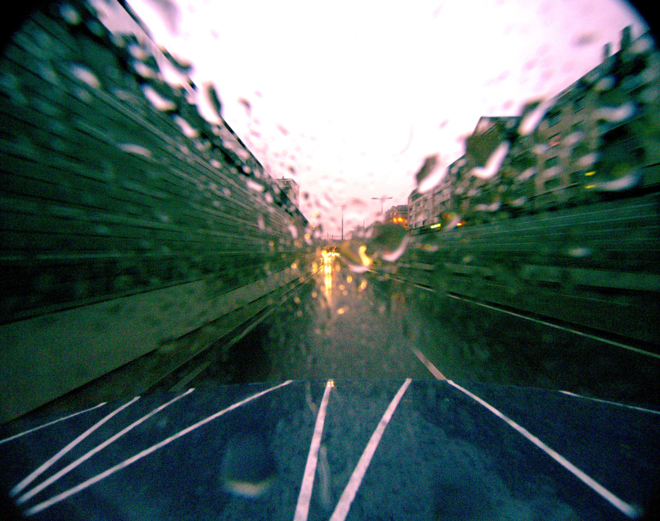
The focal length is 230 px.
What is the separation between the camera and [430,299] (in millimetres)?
9305

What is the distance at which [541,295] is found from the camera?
15404mm

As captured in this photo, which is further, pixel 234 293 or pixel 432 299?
pixel 432 299

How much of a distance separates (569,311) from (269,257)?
17.2m

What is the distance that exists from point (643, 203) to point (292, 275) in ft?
59.1

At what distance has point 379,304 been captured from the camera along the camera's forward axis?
861 cm

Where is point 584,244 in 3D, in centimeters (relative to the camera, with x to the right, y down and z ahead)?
(1407, -106, 1289)

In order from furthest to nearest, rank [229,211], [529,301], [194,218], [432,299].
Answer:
[529,301], [432,299], [229,211], [194,218]

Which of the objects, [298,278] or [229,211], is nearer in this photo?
[229,211]

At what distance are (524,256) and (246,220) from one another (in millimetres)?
19237

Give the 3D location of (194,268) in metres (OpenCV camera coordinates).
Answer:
(-2.86, 0.11, 4.84)

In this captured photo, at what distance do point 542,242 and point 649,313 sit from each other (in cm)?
645

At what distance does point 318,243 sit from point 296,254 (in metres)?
26.7

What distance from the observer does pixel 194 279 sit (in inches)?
189

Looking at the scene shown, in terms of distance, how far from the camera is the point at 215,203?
5600 mm

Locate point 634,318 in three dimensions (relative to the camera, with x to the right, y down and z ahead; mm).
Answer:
(13926, 2548, 10637)

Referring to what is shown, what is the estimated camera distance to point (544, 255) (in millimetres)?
15321

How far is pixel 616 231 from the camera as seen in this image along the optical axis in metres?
11.4

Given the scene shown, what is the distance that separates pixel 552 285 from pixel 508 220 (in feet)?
19.8

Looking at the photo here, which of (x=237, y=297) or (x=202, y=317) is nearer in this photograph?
(x=202, y=317)

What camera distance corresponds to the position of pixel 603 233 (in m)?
12.0

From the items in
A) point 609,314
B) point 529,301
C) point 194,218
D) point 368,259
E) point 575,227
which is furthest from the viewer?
point 368,259

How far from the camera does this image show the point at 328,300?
977 centimetres
